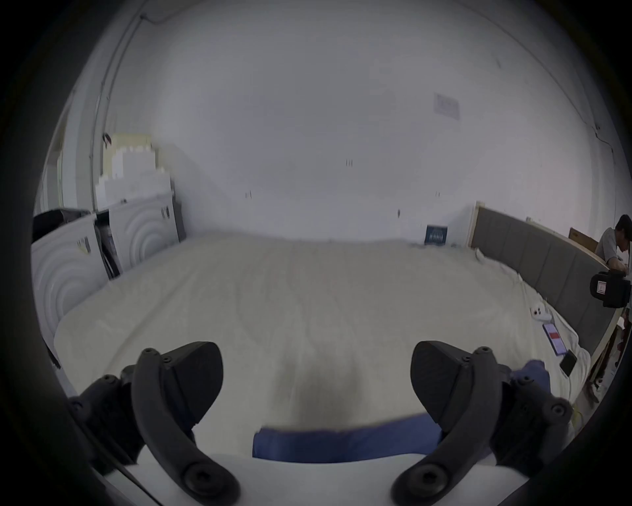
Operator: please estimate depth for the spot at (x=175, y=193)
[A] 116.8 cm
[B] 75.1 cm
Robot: A
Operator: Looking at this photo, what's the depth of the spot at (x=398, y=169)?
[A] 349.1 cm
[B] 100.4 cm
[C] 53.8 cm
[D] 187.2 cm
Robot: B
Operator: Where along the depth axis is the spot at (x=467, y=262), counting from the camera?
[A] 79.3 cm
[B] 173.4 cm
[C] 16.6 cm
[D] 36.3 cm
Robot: A
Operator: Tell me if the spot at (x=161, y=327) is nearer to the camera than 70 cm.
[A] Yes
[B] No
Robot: A
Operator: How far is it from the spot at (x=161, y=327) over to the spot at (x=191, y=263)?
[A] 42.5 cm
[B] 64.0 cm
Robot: A
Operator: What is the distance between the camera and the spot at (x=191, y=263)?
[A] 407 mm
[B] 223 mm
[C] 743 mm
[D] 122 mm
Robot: C
